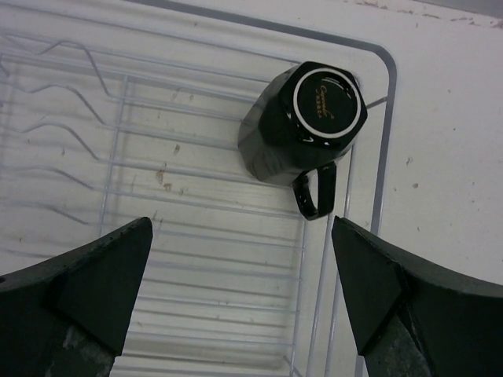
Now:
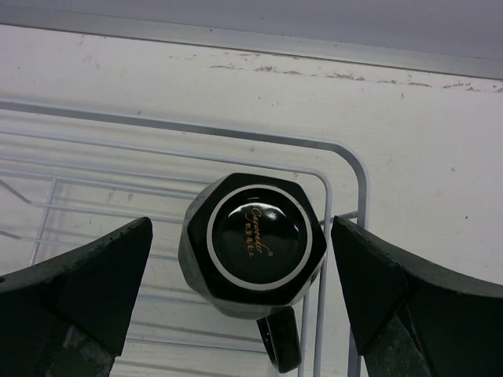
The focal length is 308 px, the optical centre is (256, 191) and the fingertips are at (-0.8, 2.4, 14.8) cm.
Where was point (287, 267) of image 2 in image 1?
[343, 125]
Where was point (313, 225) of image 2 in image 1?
[361, 100]
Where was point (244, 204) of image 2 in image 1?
[316, 82]
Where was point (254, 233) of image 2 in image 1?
[321, 103]
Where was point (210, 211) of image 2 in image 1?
[295, 84]
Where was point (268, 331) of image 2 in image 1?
[309, 190]
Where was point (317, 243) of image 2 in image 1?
[362, 112]
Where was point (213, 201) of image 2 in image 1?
[295, 78]
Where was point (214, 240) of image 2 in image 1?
[298, 103]
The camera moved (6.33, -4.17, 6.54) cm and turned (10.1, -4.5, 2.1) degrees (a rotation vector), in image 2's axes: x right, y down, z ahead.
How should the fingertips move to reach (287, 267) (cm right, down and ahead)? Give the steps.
In image 1: (343, 125)
Lens distortion: small
Corrected for the turn = (343, 125) rotated by (-10.1, 4.5, -2.1) degrees = (366, 176)
Disparity in y = 176 - 267 = -91 px
Pixels from centre = 176 - 191 = -15 px
Depth = (focal length * move down - pixels from centre * move ahead) / disparity = (308 * (-4.17) - (-15) * 6.54) / (-91) = (-1284.36 - (-98.1)) / (-91) = -1186.26 / (-91) = 13.0 cm
Right of the camera = (x - centre x) * depth / focal length = (287 - 256) * 13.0 / 308 = 1.3 cm
Down from the camera = (y - centre y) * depth / focal length = (267 - 191) * 13.0 / 308 = 3.2 cm
From the fingertips = (right, down, depth) - fingertips = (1.3, 3.2, 13.0) - (-0.8, 2.4, 14.8) = (2.1, 0.8, -1.8) cm
If I closed now, would that point be between the fingertips? maybe
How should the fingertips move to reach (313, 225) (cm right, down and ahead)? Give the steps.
In image 1: (361, 100)
Lens distortion: small
Corrected for the turn = (361, 100) rotated by (-10.1, 4.5, -2.1) degrees = (382, 151)
Disparity in y = 151 - 225 = -74 px
Pixels from centre = 151 - 191 = -40 px
Depth = (focal length * move down - pixels from centre * move ahead) / disparity = (308 * (-4.17) - (-40) * 6.54) / (-74) = (-1284.36 - (-261.6)) / (-74) = -1022.76 / (-74) = 13.8 cm
Right of the camera = (x - centre x) * depth / focal length = (313 - 256) * 13.8 / 308 = 2.6 cm
Down from the camera = (y - centre y) * depth / focal length = (225 - 191) * 13.8 / 308 = 1.5 cm
From the fingertips = (right, down, depth) - fingertips = (2.6, 1.5, 13.8) - (-0.8, 2.4, 14.8) = (3.4, -0.9, -1.0) cm
If I closed now, would that point be between the fingertips? maybe
